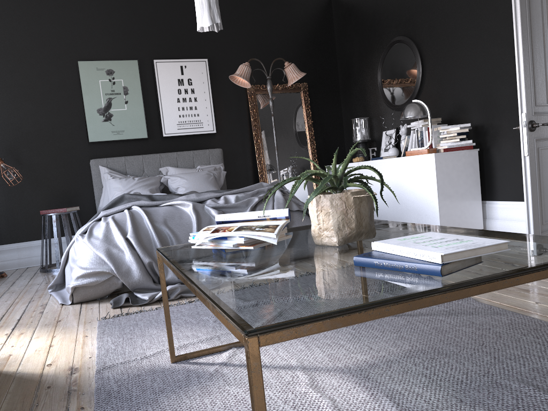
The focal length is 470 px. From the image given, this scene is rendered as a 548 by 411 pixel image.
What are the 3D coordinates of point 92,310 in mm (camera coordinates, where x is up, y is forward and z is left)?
(-704, 3490, 1336)

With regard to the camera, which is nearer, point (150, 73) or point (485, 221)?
point (485, 221)

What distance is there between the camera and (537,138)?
3.34 m

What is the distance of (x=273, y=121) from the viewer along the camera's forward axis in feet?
21.3

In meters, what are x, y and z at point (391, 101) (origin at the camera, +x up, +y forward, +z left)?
(1.50, 6.31, -1.56)

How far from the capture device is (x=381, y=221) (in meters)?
2.33

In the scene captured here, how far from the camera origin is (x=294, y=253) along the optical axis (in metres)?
1.68

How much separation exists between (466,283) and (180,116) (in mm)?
6073

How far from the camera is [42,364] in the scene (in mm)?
2468

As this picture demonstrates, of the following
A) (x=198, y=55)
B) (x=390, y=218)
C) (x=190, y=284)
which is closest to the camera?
(x=190, y=284)

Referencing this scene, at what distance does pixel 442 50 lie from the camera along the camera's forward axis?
5350 mm

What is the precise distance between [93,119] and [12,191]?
137cm

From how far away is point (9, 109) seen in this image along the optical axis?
5982mm

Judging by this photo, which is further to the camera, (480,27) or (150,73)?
(150,73)

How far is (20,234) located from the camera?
20.0 feet

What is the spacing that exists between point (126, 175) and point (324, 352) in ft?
15.9

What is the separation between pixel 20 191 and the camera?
606cm

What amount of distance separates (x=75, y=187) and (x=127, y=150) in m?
0.84

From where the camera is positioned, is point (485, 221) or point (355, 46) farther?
point (355, 46)

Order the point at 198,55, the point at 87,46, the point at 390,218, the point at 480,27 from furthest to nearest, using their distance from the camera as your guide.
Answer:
1. the point at 198,55
2. the point at 87,46
3. the point at 390,218
4. the point at 480,27

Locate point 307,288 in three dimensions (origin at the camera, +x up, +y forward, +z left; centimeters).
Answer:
(-18, 116, -8)

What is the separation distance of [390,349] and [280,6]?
6.29m

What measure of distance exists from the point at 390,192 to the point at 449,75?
1.45 meters
